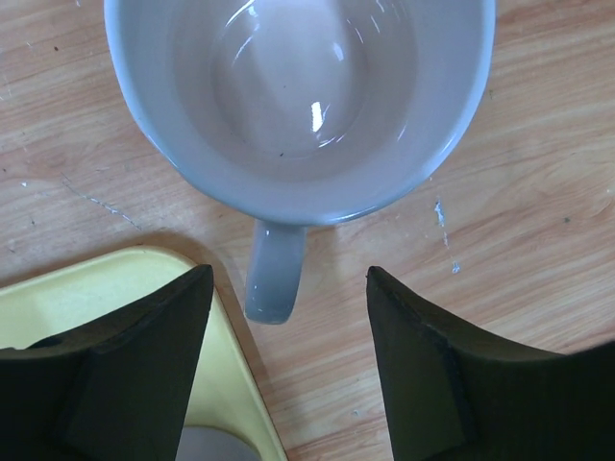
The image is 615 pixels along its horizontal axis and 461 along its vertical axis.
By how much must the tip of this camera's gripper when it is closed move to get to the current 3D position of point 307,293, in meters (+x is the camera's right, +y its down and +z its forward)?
(0.008, 0.015, 0.046)

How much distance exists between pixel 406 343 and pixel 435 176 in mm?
113

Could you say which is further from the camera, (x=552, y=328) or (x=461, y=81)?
(x=552, y=328)

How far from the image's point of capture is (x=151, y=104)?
86 mm

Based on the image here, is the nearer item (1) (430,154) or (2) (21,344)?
(1) (430,154)

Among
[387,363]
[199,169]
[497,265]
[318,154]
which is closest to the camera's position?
[199,169]

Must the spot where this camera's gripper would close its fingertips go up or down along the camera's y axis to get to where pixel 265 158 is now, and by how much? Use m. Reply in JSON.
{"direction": "up", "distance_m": 0.052}

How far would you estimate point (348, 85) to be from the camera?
0.17 m

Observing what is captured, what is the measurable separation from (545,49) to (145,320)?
20.4cm

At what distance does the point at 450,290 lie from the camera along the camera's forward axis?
0.664ft

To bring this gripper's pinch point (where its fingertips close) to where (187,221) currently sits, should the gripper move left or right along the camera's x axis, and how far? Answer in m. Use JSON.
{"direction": "left", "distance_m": 0.050}

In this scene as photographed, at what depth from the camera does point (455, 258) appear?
0.649ft

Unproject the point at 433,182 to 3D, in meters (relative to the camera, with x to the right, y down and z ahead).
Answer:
(0.064, -0.022, 0.186)

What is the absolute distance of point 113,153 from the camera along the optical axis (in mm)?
168

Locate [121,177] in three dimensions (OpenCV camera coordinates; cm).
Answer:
(-8.5, -2.3, 17.2)

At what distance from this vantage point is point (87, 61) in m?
0.16

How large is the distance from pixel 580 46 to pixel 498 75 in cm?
4.2

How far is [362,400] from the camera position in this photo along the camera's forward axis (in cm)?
21.5

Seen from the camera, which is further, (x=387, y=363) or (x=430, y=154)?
(x=387, y=363)

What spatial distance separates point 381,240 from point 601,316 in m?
0.14

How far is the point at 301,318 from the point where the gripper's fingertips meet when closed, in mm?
57

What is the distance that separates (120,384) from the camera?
7.6 centimetres

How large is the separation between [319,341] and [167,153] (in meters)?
0.15

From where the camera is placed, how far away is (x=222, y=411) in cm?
20.5

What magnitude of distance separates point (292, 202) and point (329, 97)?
0.09 metres

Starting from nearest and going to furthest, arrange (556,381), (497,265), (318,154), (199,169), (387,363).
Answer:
(556,381)
(199,169)
(387,363)
(318,154)
(497,265)

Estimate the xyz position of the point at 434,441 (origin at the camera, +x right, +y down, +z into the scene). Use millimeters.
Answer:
(27, 44, 76)
